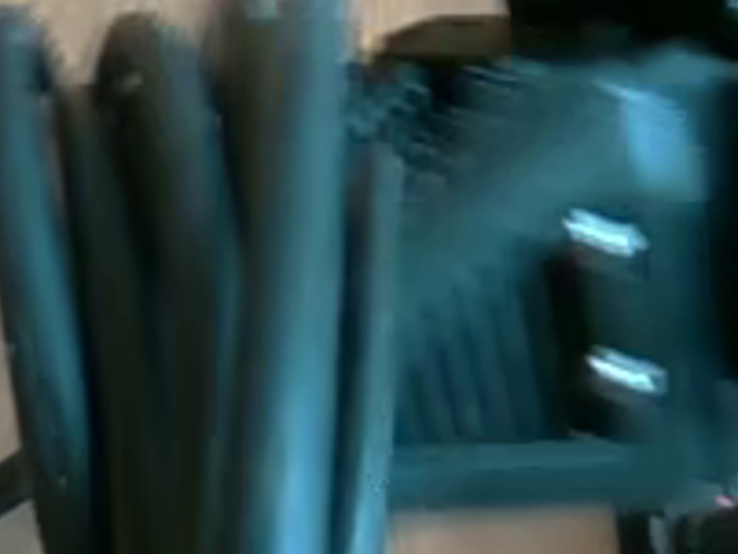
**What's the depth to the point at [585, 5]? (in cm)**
Around 20.4 centimeters

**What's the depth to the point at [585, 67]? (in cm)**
Around 17.2 centimeters

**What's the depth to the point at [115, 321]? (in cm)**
Around 7.7 centimeters

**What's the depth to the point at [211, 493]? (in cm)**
Around 7.1 centimeters

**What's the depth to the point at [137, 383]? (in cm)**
Around 7.6 centimeters

